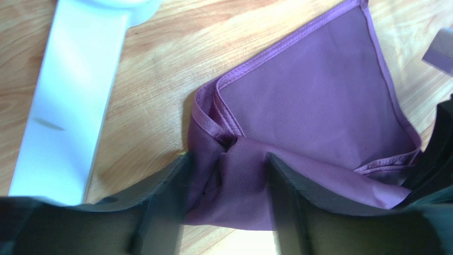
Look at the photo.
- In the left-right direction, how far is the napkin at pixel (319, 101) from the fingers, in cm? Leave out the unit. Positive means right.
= +7.8
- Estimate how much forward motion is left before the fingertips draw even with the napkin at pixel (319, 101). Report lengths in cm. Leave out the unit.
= 6.6
